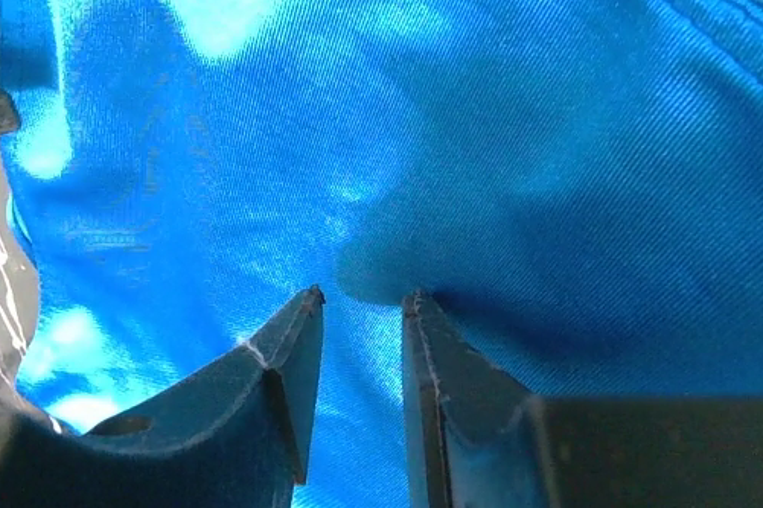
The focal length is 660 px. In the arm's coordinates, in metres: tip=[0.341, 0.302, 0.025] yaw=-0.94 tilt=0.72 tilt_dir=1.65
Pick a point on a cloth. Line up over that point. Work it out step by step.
Cloth: pixel (384, 75)
Going straight down, the gripper lands at: (379, 286)
Error right in the image ≈ 0.004 m
Error up in the image ≈ 0.051 m
Image right, in the arm's axes = (cos(yaw), sin(yaw)) = (cos(-0.94), sin(-0.94)) = (0.590, -0.808)
Image up, in the arm's axes = (-sin(yaw), cos(yaw)) = (0.808, 0.590)
Move = error right · image right + error up · image up = 0.004 · (0.590, -0.808) + 0.051 · (0.808, 0.590) = (0.044, 0.027) m
Target = tip + move = (0.341, 0.302) + (0.044, 0.027) = (0.385, 0.329) m
Length of the move = √(0.044² + 0.027²) = 0.052 m
Lined up already (within 0.02 m)? 0.052 ≥ 0.02, so no
